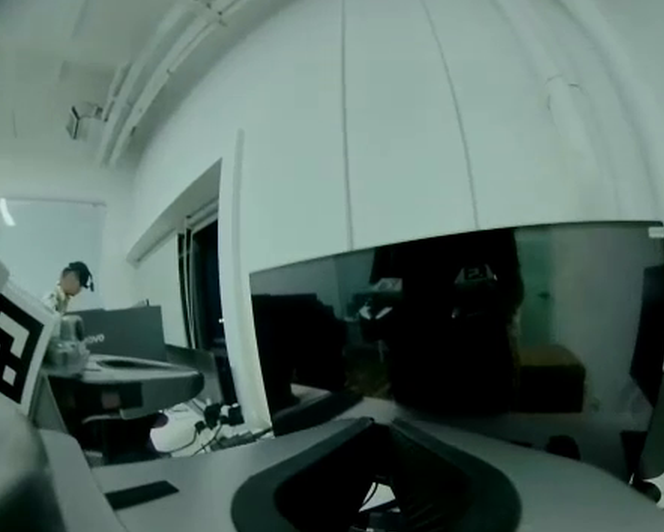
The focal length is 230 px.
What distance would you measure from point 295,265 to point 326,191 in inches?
12.89

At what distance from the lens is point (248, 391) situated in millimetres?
752

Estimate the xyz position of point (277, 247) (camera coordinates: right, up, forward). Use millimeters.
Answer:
(-168, 59, 716)

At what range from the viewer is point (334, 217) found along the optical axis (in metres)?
0.604

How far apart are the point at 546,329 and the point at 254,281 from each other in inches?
17.88

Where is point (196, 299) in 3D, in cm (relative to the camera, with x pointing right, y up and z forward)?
(-89.3, -19.2, 143.3)

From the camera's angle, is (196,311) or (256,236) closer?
(256,236)

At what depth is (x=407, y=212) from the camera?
0.492m

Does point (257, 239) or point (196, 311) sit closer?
point (257, 239)

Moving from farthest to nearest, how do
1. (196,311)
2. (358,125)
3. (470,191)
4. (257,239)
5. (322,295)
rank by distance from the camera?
(196,311) → (257,239) → (358,125) → (470,191) → (322,295)

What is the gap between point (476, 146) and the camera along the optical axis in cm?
41.2

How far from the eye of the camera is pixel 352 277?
30.5 cm

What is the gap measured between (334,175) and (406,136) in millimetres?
211

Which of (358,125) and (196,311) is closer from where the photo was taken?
(358,125)

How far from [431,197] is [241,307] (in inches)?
27.76

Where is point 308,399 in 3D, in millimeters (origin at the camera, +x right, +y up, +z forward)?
(-48, -223, 351)

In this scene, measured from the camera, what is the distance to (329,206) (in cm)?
61.5

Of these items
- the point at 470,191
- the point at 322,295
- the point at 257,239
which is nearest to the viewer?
the point at 322,295

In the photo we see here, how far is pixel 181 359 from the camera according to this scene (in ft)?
2.993

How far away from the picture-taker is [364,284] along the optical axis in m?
0.293

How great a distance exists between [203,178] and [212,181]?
4.4cm

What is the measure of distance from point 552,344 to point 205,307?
1698 millimetres

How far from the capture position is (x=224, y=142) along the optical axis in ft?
3.097
